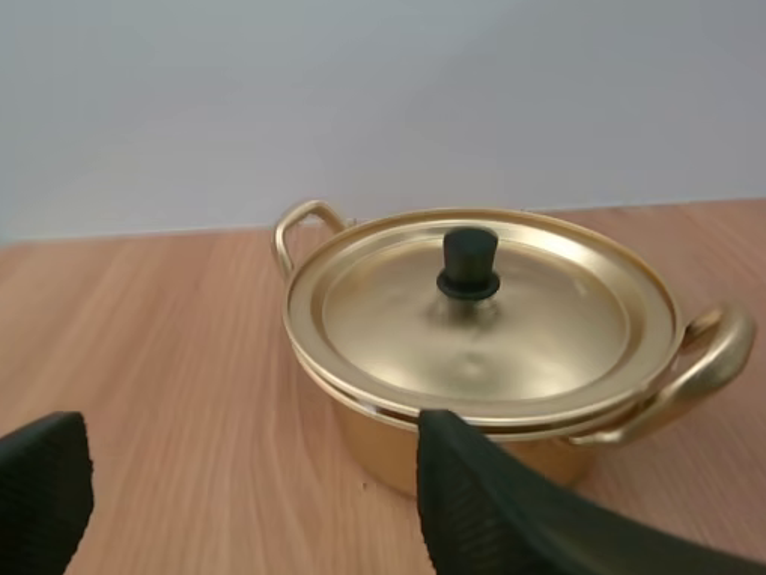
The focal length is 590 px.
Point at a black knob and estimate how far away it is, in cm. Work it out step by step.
Position in the image: (470, 279)
Edge pixels: (468, 228), (468, 300)
Apparent span = 300 - 228 = 72 px
Real span ≈ 3.1 cm
Depth = focal length · real span / apparent span = 590 · 3.1 / 72 = 25.4 cm
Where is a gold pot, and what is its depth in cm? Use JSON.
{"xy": [519, 321], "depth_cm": 24.3}
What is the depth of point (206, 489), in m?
0.276
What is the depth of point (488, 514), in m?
0.078
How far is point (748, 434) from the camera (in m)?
0.272
